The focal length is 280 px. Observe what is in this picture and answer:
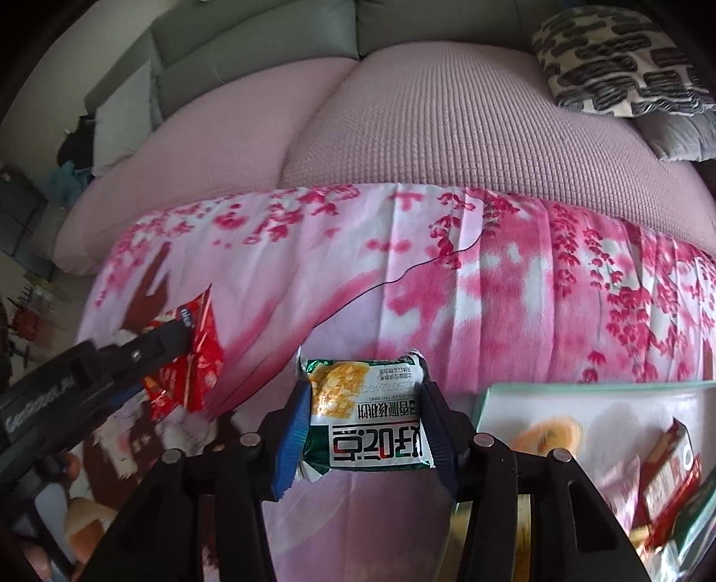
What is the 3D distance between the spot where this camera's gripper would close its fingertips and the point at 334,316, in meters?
0.067

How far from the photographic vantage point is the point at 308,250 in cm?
20.5

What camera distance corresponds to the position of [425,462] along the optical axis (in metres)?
0.108

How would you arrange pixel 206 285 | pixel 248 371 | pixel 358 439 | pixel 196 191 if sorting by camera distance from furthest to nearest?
pixel 196 191 > pixel 206 285 > pixel 248 371 > pixel 358 439

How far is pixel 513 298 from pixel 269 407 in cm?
17.5

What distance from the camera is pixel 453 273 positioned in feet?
0.576

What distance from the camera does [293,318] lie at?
188 mm

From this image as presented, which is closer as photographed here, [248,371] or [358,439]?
[358,439]

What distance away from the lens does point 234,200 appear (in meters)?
0.258

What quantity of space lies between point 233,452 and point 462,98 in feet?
1.243

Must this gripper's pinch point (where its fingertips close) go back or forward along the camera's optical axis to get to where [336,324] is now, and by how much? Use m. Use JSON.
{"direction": "forward", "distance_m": 0.051}

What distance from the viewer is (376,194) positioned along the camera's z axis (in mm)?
217

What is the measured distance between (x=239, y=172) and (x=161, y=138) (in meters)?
0.490

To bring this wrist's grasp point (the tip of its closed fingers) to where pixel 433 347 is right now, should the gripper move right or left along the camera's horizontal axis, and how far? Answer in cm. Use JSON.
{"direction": "right", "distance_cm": 4.1}

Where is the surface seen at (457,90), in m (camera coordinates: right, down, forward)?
(0.119, -0.286, 0.247)

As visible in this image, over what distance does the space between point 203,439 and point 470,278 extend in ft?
0.745

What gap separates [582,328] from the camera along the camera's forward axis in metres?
0.141

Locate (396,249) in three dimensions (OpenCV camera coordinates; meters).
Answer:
(0.023, -0.047, 0.191)

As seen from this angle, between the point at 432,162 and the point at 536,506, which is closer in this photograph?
the point at 536,506

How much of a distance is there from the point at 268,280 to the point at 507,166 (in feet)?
0.773

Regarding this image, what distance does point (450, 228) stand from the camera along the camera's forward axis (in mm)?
190

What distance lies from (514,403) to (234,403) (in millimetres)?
183

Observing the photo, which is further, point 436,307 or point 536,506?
point 436,307

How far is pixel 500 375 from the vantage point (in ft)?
0.480

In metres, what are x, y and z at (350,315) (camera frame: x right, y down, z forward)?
(-0.008, 0.000, 0.180)

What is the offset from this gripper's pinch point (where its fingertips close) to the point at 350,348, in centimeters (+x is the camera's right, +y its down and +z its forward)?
(-0.9, -1.6, 4.3)

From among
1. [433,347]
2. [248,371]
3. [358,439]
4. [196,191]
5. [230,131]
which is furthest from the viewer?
[230,131]
